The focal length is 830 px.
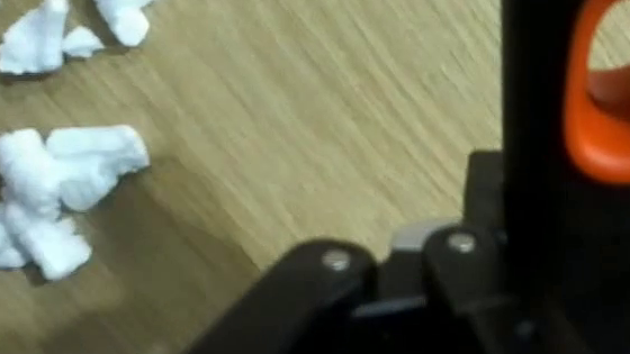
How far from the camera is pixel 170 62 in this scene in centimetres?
28.5

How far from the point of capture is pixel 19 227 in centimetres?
31.0

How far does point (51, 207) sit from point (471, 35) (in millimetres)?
157

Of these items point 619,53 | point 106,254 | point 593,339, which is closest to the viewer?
point 593,339

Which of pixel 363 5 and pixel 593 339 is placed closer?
pixel 593 339

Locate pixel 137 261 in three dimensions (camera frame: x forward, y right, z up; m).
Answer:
(0.318, -0.063, -0.030)

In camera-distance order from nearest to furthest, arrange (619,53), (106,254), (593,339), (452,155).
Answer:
(593,339) < (619,53) < (452,155) < (106,254)

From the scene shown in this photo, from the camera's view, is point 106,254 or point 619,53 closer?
point 619,53

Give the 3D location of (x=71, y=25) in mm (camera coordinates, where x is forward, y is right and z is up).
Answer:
(282, -79, 50)

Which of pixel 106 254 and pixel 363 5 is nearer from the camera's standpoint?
pixel 363 5

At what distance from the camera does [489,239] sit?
0.411ft

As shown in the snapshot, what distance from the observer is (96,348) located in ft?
1.100

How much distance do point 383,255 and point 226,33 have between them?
0.326ft

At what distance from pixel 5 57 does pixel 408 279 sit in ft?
0.673

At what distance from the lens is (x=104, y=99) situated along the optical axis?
0.293m

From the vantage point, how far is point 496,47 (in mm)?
274

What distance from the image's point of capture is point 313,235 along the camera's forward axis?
308 mm

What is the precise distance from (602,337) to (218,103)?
0.586 ft

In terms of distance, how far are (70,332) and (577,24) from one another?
27.5 cm

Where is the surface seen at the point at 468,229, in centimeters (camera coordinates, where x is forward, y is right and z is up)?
(12.7, 2.4, -0.8)

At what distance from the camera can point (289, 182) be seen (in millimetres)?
300

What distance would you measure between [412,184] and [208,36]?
0.288 feet

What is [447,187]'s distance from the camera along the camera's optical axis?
0.970 ft
